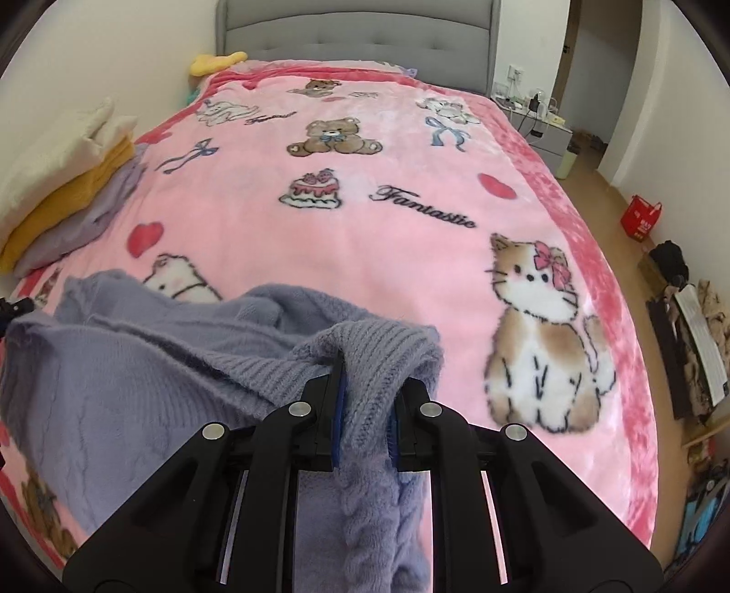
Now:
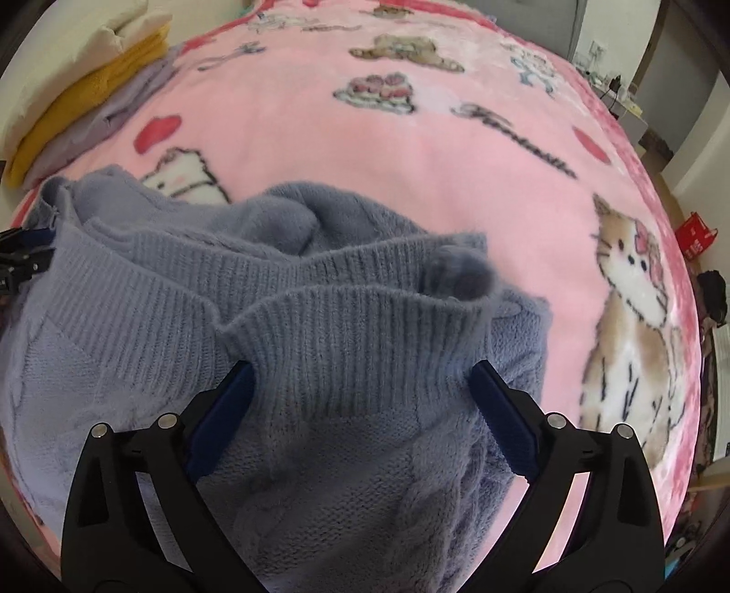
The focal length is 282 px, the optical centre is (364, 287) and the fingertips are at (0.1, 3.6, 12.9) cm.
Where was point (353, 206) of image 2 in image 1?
[302, 295]
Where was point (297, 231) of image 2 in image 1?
[270, 315]
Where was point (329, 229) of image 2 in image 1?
[289, 311]
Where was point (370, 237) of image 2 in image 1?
[314, 312]
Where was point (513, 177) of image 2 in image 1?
[416, 245]
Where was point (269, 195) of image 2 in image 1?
[251, 298]
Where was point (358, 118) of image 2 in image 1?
[300, 219]
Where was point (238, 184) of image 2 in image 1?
[223, 284]
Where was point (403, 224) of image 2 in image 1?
[333, 301]
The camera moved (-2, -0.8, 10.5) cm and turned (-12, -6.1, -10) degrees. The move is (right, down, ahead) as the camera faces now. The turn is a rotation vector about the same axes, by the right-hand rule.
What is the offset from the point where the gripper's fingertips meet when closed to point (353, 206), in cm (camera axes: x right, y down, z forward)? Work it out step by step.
Match in image 1: (302, 295)
Lens distortion: too large to triangulate
Depth ≈ 15.3 cm
Right of the camera = (x − centre x) × depth ÷ focal length = (353 − 364) × 15.3 ÷ 282 = -0.6 cm
Down from the camera = (y − centre y) × depth ÷ focal length = (206 − 287) × 15.3 ÷ 282 = -4.4 cm
From the fingertips = (right, down, depth) − fingertips = (-0.6, -4.4, 15.3) − (0.1, 3.6, 12.9) = (-0.7, -8.0, 2.4) cm
Would closing now pinch that exact spot? no
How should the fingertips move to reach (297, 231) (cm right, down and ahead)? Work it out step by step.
Match in image 1: (270, 315)
Lens distortion: too large to triangulate
Depth ≈ 14.2 cm
Right of the camera = (x − centre x) × depth ÷ focal length = (297 − 364) × 14.2 ÷ 282 = -3.4 cm
Down from the camera = (y − centre y) × depth ÷ focal length = (231 − 287) × 14.2 ÷ 282 = -2.8 cm
From the fingertips = (right, down, depth) − fingertips = (-3.4, -2.8, 14.2) − (0.1, 3.6, 12.9) = (-3.5, -6.4, 1.3) cm
Would closing now pinch that exact spot? no
